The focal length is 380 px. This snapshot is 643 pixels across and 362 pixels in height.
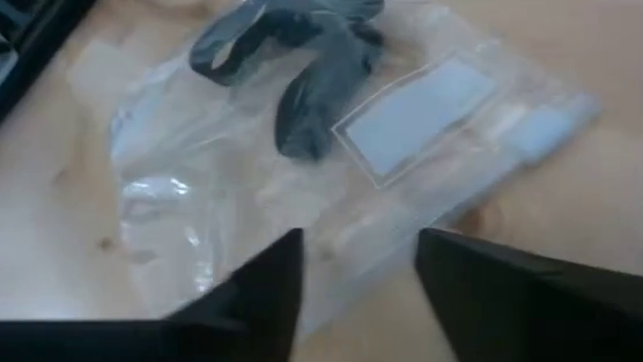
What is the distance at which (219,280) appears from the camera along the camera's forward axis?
0.473 ft

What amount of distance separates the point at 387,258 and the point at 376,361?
0.03m

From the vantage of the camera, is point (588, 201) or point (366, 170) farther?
point (366, 170)

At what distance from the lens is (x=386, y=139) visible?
0.13 meters

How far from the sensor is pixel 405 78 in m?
0.14

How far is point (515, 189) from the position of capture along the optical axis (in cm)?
10.3

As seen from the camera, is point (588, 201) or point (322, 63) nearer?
point (588, 201)

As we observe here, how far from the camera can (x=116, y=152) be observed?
8.78 inches

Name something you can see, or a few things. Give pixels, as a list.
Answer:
- clear bag (243, 187)

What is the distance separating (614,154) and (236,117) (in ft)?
0.46

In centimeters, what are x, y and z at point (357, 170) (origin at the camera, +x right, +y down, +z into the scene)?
(1.2, -0.4, 12.8)

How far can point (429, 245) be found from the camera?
9.8cm

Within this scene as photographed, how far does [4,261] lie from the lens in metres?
0.24

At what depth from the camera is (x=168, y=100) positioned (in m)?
0.21

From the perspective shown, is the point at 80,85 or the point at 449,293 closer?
the point at 449,293

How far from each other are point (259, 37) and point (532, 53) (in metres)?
0.11

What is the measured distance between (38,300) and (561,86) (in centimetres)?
26.2

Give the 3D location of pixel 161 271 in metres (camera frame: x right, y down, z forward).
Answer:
(-0.070, 0.039, 0.163)
